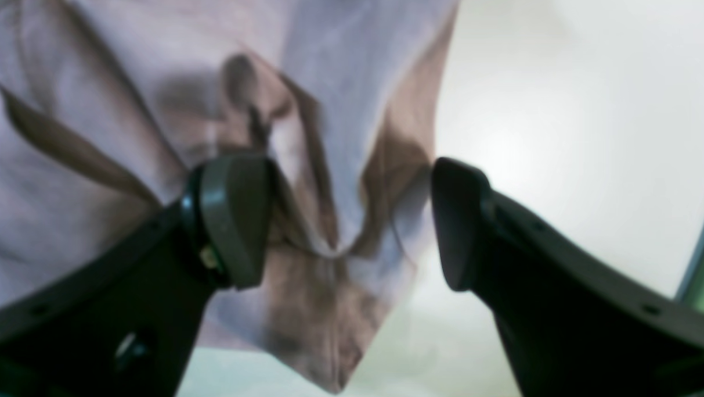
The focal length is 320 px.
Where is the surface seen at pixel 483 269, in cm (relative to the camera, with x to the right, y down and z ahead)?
(3.3, 1.8, 8.0)

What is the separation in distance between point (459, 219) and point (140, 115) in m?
0.097

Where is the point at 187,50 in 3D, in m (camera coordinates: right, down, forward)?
(-0.045, -0.040, 0.087)

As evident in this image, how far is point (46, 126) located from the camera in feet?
0.299

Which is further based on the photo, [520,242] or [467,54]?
[467,54]

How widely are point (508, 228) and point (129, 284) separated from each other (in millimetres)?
79

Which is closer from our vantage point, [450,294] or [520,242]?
[520,242]

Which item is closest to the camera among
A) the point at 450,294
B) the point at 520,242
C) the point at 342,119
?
the point at 520,242

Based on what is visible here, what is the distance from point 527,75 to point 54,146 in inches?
6.12

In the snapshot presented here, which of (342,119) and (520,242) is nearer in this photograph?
(520,242)

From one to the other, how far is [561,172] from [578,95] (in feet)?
0.097

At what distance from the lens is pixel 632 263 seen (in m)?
0.145

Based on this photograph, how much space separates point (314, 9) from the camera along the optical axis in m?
0.094

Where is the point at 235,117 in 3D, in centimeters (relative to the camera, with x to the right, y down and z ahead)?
(-3.5, -2.4, 9.6)

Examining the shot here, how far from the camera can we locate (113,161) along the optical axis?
0.319 ft

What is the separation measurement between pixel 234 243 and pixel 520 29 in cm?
11.5

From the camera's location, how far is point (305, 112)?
0.324 ft

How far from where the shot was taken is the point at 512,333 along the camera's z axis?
0.073 metres

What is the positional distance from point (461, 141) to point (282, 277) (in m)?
0.082

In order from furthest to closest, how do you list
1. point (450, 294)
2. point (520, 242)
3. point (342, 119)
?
point (450, 294) → point (342, 119) → point (520, 242)

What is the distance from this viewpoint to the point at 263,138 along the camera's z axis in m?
0.099

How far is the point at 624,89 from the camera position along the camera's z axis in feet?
0.388

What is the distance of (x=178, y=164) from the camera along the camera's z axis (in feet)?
0.324
